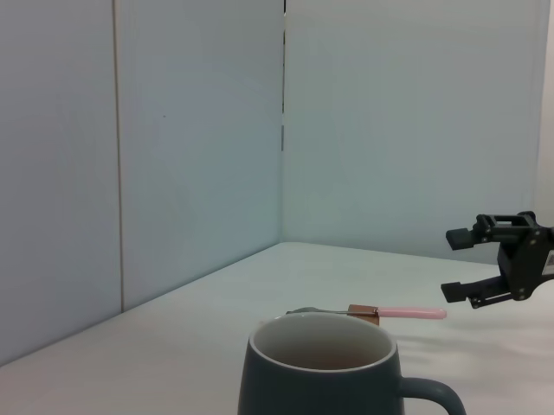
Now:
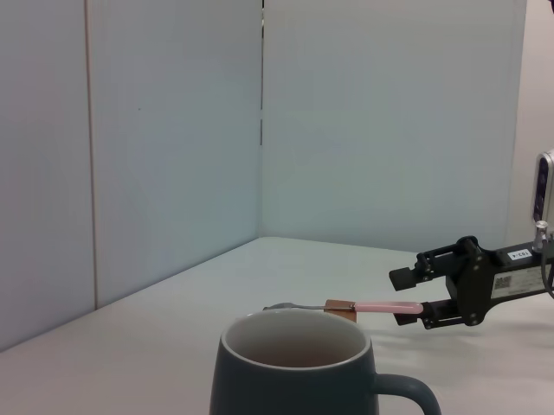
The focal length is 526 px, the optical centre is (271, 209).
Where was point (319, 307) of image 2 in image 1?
[342, 312]
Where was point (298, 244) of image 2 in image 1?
[319, 248]
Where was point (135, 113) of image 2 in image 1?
[161, 120]
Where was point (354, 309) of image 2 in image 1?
[377, 314]
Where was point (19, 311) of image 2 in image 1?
[50, 313]
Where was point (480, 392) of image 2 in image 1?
[506, 398]
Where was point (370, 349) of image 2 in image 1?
[395, 353]
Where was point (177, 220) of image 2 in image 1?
[200, 224]
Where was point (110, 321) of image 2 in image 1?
[137, 323]
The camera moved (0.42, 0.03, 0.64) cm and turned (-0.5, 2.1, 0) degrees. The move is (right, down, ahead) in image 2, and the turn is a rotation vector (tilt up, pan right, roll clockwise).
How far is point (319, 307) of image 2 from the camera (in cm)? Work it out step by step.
In image 1: (342, 312)
Lens distortion: small
Without the rotation = (342, 312) rotated by (0.5, -2.1, 0) degrees = (322, 307)
Shift in x = 322 − 319 = 3 px, too small to triangulate
Estimated depth ≈ 57.3 cm
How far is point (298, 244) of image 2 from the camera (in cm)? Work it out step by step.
In image 1: (319, 248)
Lens distortion: small
Without the rotation = (319, 248) rotated by (0.5, -2.1, 0) degrees = (300, 243)
Shift in x = 300 − 298 = 2 px, too small to triangulate
Estimated depth ≈ 88.1 cm
